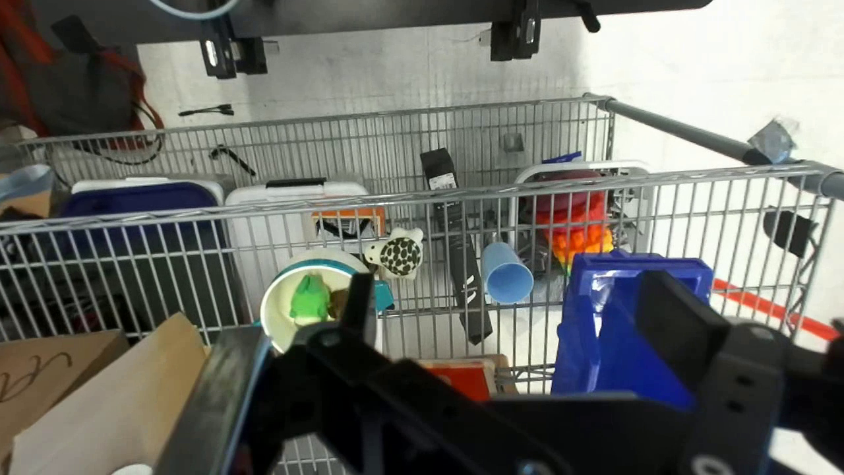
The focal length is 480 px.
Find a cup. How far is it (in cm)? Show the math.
Location: (507, 274)
Edge pixels: (483, 250), (522, 300)
Span in pixels = √((522 - 483)² + (300 - 250)²) = 63 px
Physical span ≈ 7.6 cm
Depth = focal length · physical span / span in pixels = 480 · 7.6 / 63 = 57.9 cm
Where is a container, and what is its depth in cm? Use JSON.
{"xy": [580, 357], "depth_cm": 50.0}
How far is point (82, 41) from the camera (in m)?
0.450
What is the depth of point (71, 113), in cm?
107.8
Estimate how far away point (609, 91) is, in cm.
123.2
